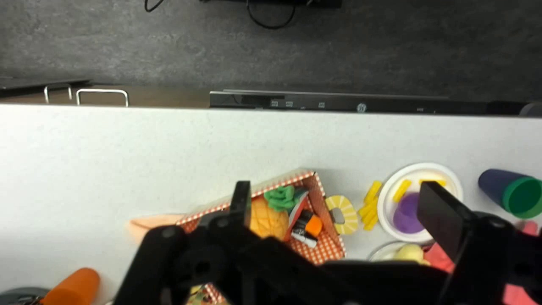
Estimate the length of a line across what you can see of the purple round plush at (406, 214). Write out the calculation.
True size ≈ 7.6 cm
Edges: (404, 196), (410, 233)
Size in the image = √((410 − 404)² + (233 − 196)²) = 37 px
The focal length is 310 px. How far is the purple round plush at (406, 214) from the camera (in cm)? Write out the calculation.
Depth = focal length × true size / size in the image = 310 × 7.6 / 37 = 63.7 cm
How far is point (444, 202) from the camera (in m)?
0.134
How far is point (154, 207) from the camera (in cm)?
63.2
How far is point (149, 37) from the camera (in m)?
1.448
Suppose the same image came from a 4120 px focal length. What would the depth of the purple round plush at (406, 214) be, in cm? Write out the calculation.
Depth = focal length × true size / size in the image = 4120 × 7.6 / 37 = 846.3 cm
